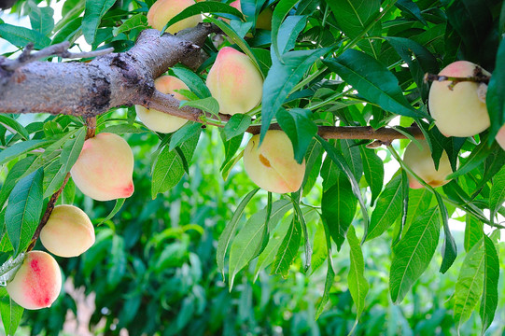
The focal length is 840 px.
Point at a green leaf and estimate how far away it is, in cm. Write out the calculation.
Position in the image: (349, 175)
Edge pixels: (316, 134), (366, 235)
Size in the image = √((366 - 316)² + (235 - 134)²) = 113 px
True size ≈ 12.0 cm
Depth = focal length · true size / size in the image = 840 · 12.0 / 113 = 89.2 cm
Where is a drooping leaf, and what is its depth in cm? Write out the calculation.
Position in the image: (372, 82)
Edge pixels: (339, 56), (429, 119)
Size in the image = √((429 - 339)² + (119 - 56)²) = 110 px
True size ≈ 10.3 cm
Depth = focal length · true size / size in the image = 840 · 10.3 / 110 = 78.7 cm
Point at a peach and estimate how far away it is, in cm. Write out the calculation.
Position in the image: (458, 103)
Edge pixels: (453, 63), (463, 135)
Size in the image = √((463 - 453)² + (135 - 63)²) = 73 px
True size ≈ 6.6 cm
Depth = focal length · true size / size in the image = 840 · 6.6 / 73 = 75.9 cm
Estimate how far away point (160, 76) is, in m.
0.953
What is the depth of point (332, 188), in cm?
106.1
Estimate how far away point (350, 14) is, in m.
0.834
